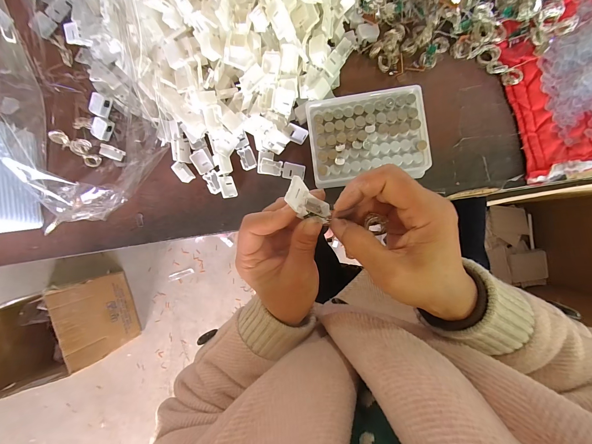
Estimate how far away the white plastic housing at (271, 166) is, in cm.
32.9
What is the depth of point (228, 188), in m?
0.330
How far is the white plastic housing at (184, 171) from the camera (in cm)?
33.7
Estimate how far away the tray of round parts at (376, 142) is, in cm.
31.6
